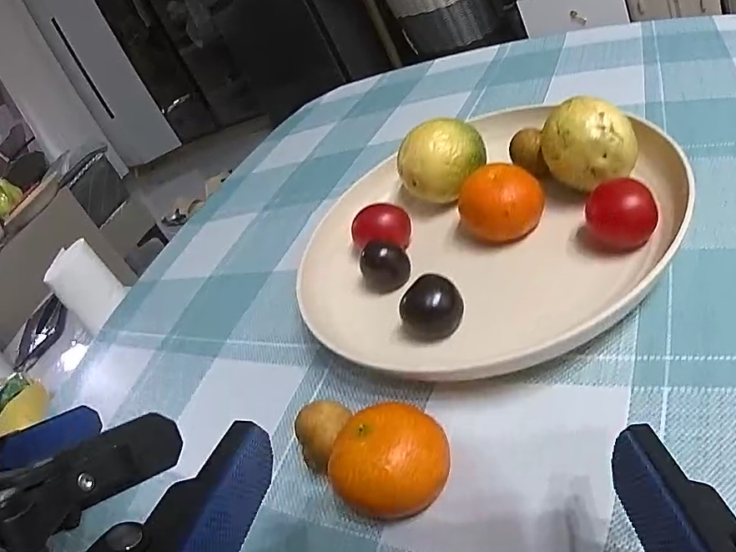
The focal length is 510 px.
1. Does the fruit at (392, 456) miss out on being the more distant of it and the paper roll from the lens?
yes
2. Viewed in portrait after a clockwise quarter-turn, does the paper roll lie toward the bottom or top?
top
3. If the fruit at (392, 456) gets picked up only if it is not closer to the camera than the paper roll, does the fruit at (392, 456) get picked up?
no
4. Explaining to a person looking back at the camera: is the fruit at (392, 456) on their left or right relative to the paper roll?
left
